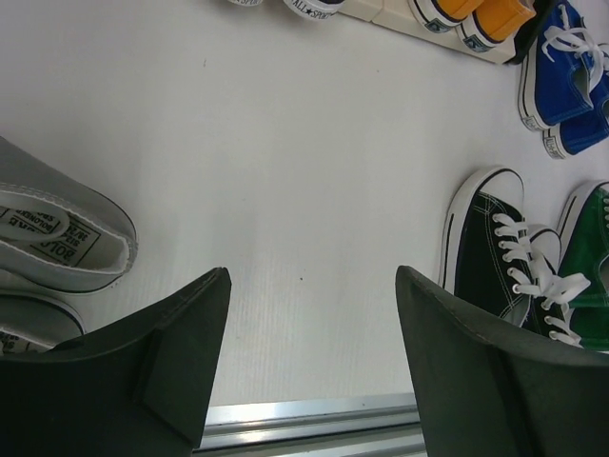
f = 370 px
Depth order question: does pixel x=463, y=422 come after pixel x=531, y=20 going away from the camera? Answer: no
I'm wondering how far pixel x=351, y=184 is from pixel x=463, y=422. Measure in centimetres. No need to be exact. Tell me briefly. Answer: A straight line from pixel x=463, y=422 to pixel x=351, y=184 would be 30 centimetres long.
What is the depth value of pixel x=448, y=27, in centimetres? No need to be exact. Tell me briefly. Answer: Pixel x=448, y=27 lies at roughly 40 centimetres from the camera.
